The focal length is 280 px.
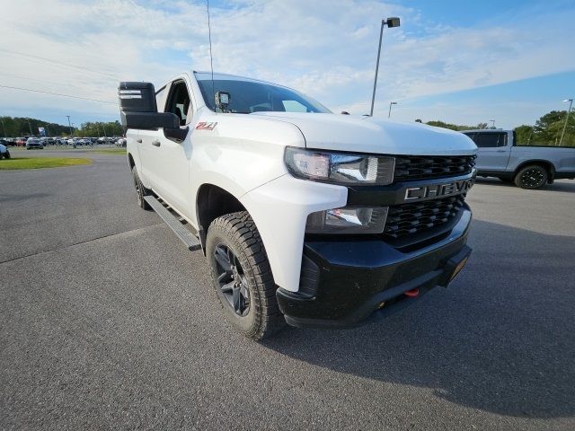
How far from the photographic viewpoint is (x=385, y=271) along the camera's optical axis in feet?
4.50

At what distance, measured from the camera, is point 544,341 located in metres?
2.06

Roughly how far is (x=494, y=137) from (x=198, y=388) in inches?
433

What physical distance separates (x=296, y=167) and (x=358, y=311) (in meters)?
0.80

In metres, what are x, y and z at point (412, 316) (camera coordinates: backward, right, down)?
(-2.31, 1.02, 0.82)

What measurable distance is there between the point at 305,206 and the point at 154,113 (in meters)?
1.40

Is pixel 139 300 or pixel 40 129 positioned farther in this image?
pixel 40 129

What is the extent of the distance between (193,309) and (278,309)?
98 cm

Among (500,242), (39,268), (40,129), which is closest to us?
(39,268)

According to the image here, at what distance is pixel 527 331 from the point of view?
2.16 m

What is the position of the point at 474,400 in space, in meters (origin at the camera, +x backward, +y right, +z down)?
(-1.60, 1.06, 1.04)

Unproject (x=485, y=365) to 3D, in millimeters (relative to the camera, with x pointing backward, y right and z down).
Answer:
(-1832, 1282, 974)

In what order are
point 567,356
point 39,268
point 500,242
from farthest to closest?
point 500,242
point 39,268
point 567,356

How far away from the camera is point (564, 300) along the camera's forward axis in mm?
2580

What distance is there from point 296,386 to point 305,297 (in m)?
0.63

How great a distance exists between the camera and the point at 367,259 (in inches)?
53.6

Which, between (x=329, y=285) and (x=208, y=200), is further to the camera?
(x=208, y=200)

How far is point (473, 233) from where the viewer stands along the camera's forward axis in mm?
4297

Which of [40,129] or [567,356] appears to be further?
[40,129]

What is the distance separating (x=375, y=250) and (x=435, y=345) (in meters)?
1.14

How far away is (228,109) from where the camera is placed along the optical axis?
238 centimetres

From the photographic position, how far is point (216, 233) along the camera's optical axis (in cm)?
195

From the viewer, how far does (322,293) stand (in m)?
1.43
